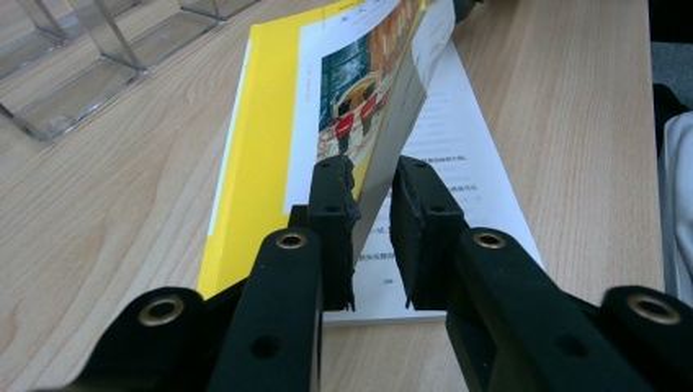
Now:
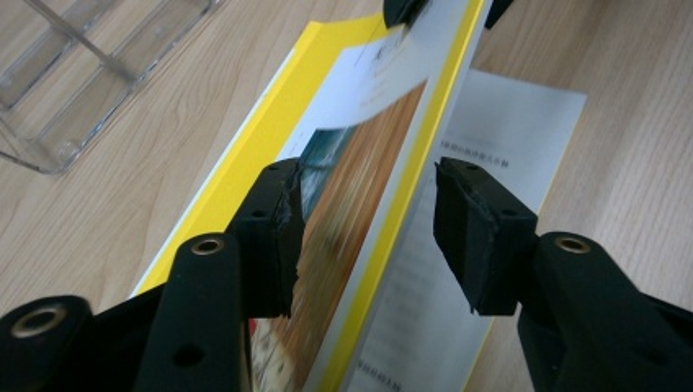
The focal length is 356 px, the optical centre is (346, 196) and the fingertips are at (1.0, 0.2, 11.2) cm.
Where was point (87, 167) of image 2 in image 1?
[81, 138]
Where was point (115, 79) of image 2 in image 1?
[115, 70]
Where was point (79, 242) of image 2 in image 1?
[72, 200]
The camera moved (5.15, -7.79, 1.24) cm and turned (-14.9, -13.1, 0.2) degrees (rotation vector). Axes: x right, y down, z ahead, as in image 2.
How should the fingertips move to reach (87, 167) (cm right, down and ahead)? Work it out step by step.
Same point in image 1: (81, 138)
Lens distortion: small
Corrected for the turn = (81, 138) rotated by (14.9, 13.1, -0.2) degrees = (177, 52)
Shift in y = 52 - 167 = -115 px
Pixels from centre = 52 - 196 = -144 px
Depth = (focal length × move down - pixels from centre × move ahead) / shift = (356 × (-7.79) - (-144) × 1.24) / (-115) = (-2773.24 - (-178.56)) / (-115) = -2594.68 / (-115) = 22.6 cm
Right of the camera ≈ -16.7 cm
Down from the camera ≈ -1.9 cm
Offset = (right, down, depth) - fingertips = (-16.7, -1.9, 22.6) - (1.0, 0.2, 11.2) = (-17.7, -2.1, 11.4) cm
Between the fingers? no
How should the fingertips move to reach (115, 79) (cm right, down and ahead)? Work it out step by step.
Same point in image 1: (115, 70)
Lens distortion: small
Corrected for the turn = (115, 70) rotated by (14.9, 13.1, -0.2) degrees = (196, -23)
Shift in y = -23 - 79 = -102 px
Pixels from centre = -23 - 196 = -219 px
Depth = (focal length × move down - pixels from centre × move ahead) / shift = (356 × (-7.79) - (-219) × 1.24) / (-102) = (-2773.24 - (-271.56)) / (-102) = -2501.68 / (-102) = 24.5 cm
Right of the camera ≈ -16.1 cm
Down from the camera ≈ -8.2 cm
Offset = (right, down, depth) - fingertips = (-16.1, -8.2, 24.5) - (1.0, 0.2, 11.2) = (-17.1, -8.4, 13.3) cm
Between the fingers? no
